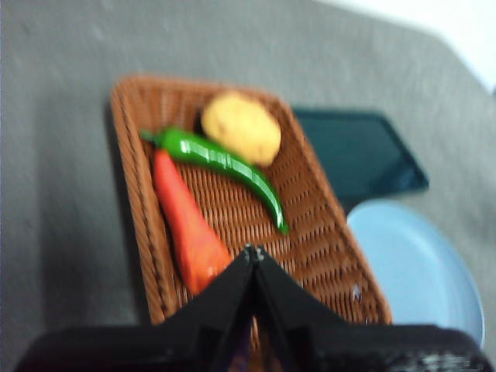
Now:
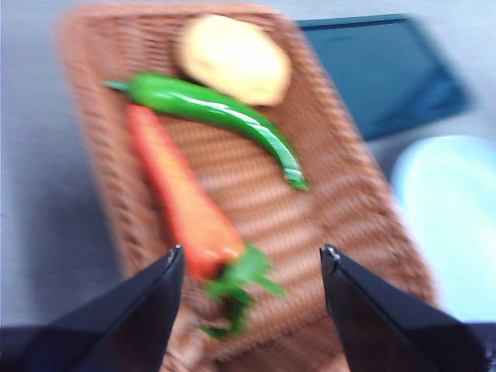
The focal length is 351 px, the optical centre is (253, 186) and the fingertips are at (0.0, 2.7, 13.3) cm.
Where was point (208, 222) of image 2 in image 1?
[207, 245]
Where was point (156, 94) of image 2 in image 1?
[177, 145]
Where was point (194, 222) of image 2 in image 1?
[196, 244]
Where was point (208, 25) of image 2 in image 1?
[226, 102]
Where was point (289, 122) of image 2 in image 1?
[278, 179]
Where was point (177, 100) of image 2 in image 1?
[193, 151]
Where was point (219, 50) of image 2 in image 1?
[232, 120]
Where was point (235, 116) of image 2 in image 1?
[237, 169]
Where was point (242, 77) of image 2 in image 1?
[246, 141]
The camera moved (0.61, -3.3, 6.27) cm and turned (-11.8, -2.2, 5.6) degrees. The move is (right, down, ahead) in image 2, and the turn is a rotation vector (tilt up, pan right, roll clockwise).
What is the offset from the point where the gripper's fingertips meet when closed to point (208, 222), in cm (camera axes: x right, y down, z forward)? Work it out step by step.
Match in image 1: (207, 245)
Lens distortion: small
Without the rotation = (207, 245) rotated by (11.8, 2.2, -5.6) degrees = (224, 176)
Shift in y = 176 - 222 = -46 px
Pixels from centre = 176 - 186 = -10 px
Depth = (focal length * move down - pixels from centre * move ahead) / shift = (351 * (-3.3) - (-10) * 6.27) / (-46) = (-1158.3 - (-62.7)) / (-46) = -1095.6 / (-46) = 23.8 cm
Right of the camera = (x - centre x) * depth / focal length = (208 - 253) * 23.8 / 351 = -3.1 cm
Down from the camera = (y - centre y) * depth / focal length = (222 - 186) * 23.8 / 351 = 2.4 cm
From the fingertips = (right, down, depth) - fingertips = (-3.1, 2.4, 23.8) - (0.0, 2.7, 13.3) = (-3.1, -0.3, 10.5) cm
Between the fingers? no
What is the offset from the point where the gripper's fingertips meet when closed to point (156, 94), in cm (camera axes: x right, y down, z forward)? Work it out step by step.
Match in image 1: (177, 145)
Lens distortion: small
Without the rotation = (177, 145) rotated by (11.8, 2.2, -5.6) degrees = (181, 77)
Shift in x = 181 - 156 = 25 px
Pixels from centre = 181 - 253 = -72 px
Depth = (focal length * move right - pixels from centre * move ahead) / shift = (351 * 0.61 - (-72) * 6.27) / 25 = (214.11 - (-451.44)) / 25 = 665.55 / 25 = 26.6 cm
Right of the camera = (x - centre x) * depth / focal length = (156 - 253) * 26.6 / 351 = -7.4 cm
Down from the camera = (y - centre y) * depth / focal length = (94 - 186) * 26.6 / 351 = -7.0 cm
From the fingertips = (right, down, depth) - fingertips = (-7.4, -7.0, 26.6) - (0.0, 2.7, 13.3) = (-7.4, -9.7, 13.3) cm
Between the fingers? no
